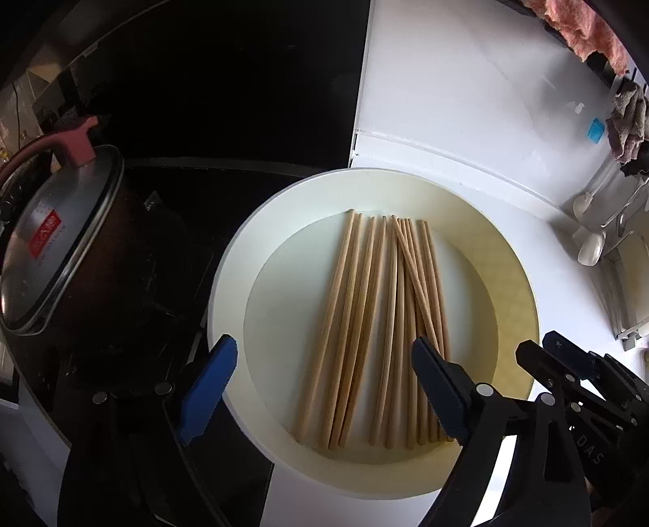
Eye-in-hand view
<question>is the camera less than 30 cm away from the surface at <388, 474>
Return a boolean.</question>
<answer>True</answer>
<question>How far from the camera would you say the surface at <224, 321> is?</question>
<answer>Approx. 17.6 cm.</answer>
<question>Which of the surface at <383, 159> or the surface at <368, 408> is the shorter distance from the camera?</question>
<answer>The surface at <368, 408>.</answer>
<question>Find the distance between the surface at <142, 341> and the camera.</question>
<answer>Approx. 18.2 cm.</answer>
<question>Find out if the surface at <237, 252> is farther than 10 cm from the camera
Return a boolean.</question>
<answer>True</answer>
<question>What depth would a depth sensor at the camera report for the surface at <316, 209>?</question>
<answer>Approx. 26.0 cm.</answer>
